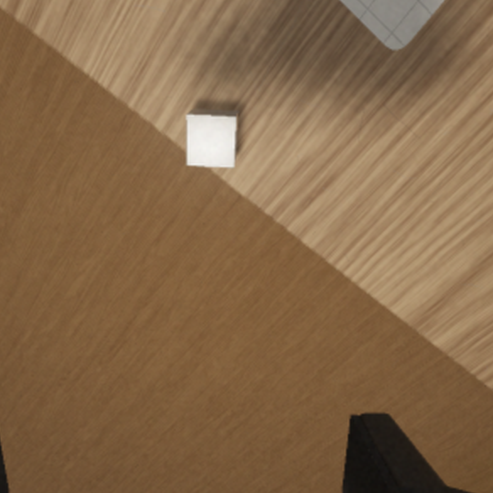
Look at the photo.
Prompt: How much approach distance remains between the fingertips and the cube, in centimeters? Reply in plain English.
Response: 24.5 cm more.

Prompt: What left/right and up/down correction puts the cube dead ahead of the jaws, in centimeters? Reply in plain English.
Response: Move 0.4 cm to the right and 7.8 cm up to align with the cube.

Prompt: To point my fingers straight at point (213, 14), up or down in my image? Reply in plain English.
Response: Go up.

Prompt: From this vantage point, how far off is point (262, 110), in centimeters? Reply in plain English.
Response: About 32.8 cm.

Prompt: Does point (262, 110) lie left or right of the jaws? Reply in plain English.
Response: For point (262, 110), it's right.

